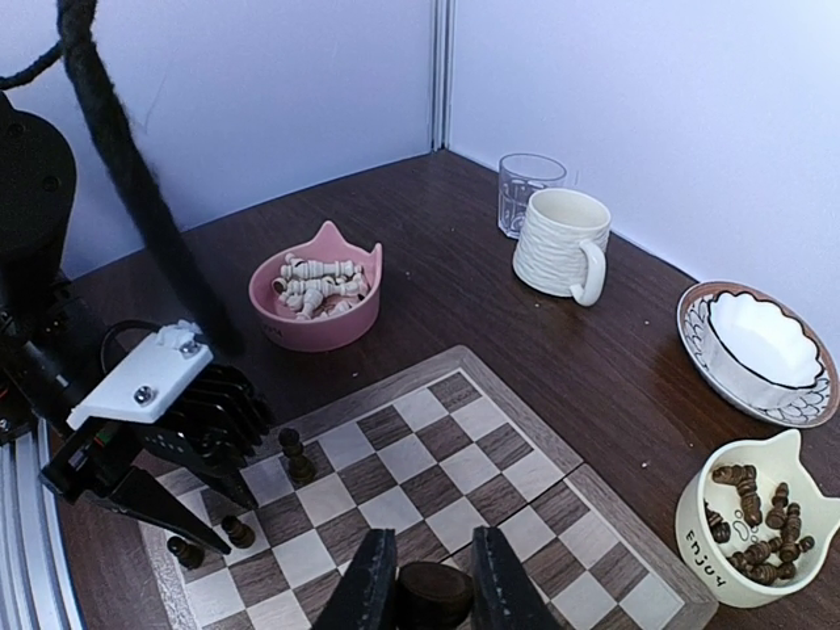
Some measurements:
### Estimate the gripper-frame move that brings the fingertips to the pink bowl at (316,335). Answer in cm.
9.7 centimeters to the left, 8.3 centimeters down, 27.6 centimeters forward

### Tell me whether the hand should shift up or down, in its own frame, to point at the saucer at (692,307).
Down

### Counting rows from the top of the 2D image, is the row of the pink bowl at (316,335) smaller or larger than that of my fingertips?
Smaller

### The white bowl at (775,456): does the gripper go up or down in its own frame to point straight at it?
Down

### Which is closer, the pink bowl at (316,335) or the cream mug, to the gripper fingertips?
The pink bowl

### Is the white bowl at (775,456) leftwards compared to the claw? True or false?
False

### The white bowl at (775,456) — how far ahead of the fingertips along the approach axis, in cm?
13.6 centimeters

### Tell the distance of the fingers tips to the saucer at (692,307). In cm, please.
41.8 centimeters

